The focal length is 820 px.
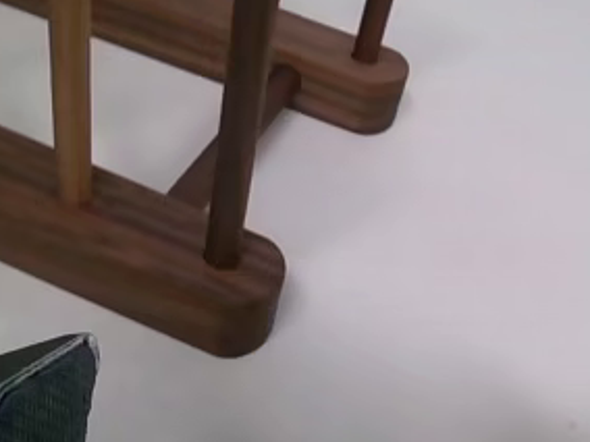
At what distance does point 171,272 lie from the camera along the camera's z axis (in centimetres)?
16.5

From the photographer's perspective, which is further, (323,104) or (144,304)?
(323,104)

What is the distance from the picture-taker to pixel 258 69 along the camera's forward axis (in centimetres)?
14.5

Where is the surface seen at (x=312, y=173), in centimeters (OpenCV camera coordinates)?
(0.5, -1.3, 23.1)

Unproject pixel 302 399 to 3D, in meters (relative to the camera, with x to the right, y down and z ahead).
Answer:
(0.001, 0.037, 0.167)

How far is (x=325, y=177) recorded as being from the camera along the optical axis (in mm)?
231

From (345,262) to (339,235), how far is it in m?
0.010

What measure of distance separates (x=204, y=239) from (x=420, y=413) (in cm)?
5.8

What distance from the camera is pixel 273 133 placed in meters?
0.244

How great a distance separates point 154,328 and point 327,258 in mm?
49

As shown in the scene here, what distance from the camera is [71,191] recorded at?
0.566 ft

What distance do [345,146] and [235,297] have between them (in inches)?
3.75

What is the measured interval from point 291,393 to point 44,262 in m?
0.060

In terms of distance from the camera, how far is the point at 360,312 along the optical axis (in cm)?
18.9

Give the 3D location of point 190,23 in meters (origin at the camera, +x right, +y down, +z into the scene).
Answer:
(-0.031, -0.058, 0.248)

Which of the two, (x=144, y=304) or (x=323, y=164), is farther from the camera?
(x=323, y=164)

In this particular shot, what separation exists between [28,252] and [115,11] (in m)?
0.106

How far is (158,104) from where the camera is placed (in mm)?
239

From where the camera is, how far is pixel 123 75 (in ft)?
0.819

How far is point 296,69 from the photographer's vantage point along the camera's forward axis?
0.242 meters
